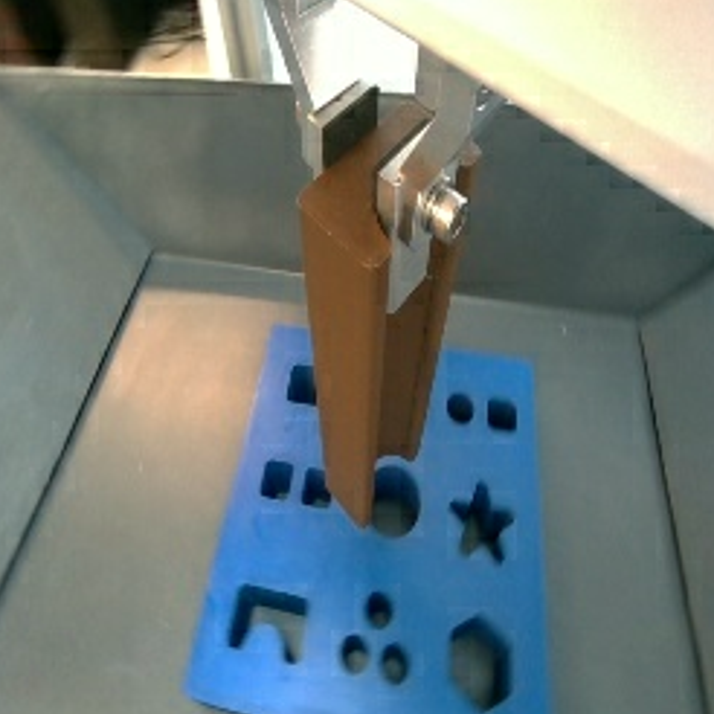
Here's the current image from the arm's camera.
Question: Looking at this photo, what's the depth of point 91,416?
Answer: Approximately 43 centimetres

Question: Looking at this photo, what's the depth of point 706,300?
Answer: Approximately 39 centimetres

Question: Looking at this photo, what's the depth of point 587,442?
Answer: Approximately 41 centimetres

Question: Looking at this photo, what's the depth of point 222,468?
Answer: Approximately 41 centimetres

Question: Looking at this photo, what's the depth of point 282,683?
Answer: Approximately 29 centimetres

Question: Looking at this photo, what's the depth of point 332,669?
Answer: Approximately 29 centimetres

